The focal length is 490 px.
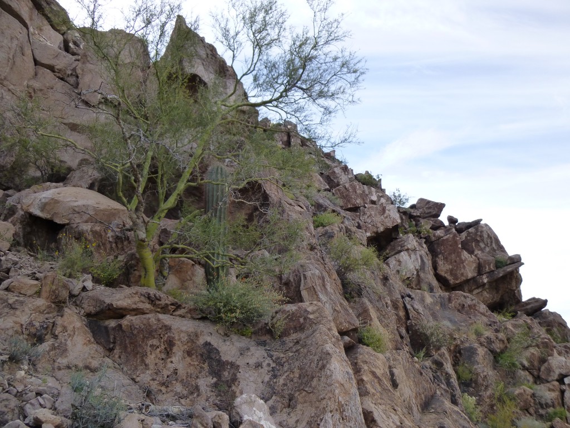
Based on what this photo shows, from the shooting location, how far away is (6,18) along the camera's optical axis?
1488 centimetres

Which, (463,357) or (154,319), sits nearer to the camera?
(154,319)

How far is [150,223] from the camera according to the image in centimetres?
1026

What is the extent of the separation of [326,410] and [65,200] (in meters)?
7.66

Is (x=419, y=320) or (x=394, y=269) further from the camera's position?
(x=394, y=269)

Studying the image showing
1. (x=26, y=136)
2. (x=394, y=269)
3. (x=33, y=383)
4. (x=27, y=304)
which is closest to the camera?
(x=33, y=383)

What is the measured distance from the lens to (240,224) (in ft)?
35.6

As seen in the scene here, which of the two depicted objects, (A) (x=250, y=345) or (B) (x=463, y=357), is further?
(B) (x=463, y=357)

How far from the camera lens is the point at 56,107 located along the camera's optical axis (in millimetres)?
15156

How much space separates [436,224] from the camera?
70.3ft

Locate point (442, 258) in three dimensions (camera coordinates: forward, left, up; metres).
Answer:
(19.55, -6.25, -1.76)

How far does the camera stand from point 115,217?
11.3 metres

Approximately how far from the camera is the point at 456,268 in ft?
63.4

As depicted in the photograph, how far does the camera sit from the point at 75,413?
561cm

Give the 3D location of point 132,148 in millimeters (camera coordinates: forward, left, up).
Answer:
(9539, 2951, 1268)

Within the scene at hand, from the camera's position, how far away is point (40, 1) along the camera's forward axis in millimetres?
16250

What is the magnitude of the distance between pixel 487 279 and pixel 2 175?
1706 cm

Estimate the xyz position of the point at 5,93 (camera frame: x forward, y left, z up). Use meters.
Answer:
(13.97, 7.94, 3.40)

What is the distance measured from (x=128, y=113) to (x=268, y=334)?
21.0ft

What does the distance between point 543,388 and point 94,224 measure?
12716 millimetres

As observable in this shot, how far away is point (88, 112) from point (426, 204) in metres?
15.1

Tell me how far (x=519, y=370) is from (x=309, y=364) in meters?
9.46

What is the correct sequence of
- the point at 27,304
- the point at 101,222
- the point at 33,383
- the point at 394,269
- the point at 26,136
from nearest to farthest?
1. the point at 33,383
2. the point at 27,304
3. the point at 101,222
4. the point at 26,136
5. the point at 394,269
